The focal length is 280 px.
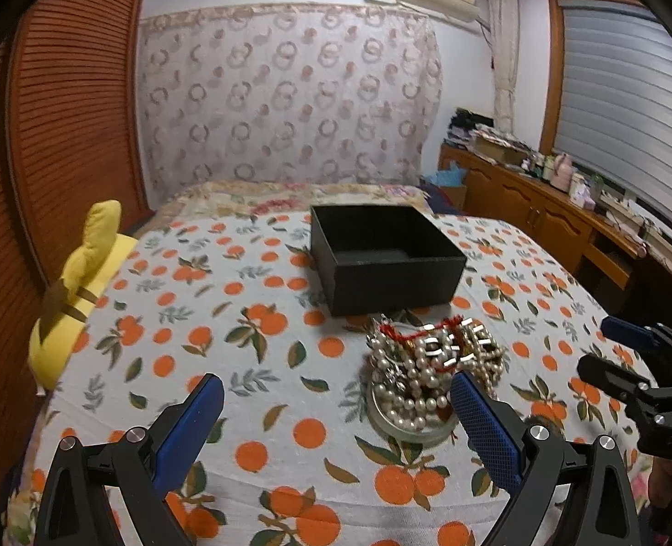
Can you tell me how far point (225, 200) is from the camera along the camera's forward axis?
1207 mm

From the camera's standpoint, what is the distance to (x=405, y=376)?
0.179 meters

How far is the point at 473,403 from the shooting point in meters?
0.085

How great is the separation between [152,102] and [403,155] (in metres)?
2.010

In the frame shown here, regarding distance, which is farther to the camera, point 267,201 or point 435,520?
point 267,201

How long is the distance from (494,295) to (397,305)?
13.4 cm

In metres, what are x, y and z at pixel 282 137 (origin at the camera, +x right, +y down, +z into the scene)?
(-0.390, -1.010, 1.895)

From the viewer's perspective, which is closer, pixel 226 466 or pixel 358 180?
pixel 226 466

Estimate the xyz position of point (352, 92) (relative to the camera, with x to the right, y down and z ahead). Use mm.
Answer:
(122, -1345, 1788)

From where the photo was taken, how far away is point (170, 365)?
18.8 cm

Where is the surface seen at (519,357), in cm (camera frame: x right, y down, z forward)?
(17.3, 7.7, 21.6)

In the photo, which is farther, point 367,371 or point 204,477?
point 367,371

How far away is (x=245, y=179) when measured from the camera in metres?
2.005

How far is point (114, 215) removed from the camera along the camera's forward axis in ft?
1.456

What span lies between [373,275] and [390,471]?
5.83 inches

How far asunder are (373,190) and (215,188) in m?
0.809

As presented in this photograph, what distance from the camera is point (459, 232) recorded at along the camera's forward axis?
1.416 feet

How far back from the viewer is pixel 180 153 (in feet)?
5.778

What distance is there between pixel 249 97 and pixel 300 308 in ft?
6.593

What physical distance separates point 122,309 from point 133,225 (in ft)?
3.172

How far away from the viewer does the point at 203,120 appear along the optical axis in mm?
1677

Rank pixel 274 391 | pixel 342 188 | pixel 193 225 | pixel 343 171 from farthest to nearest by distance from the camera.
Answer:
pixel 343 171
pixel 342 188
pixel 193 225
pixel 274 391

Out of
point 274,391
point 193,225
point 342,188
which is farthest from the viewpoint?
point 342,188
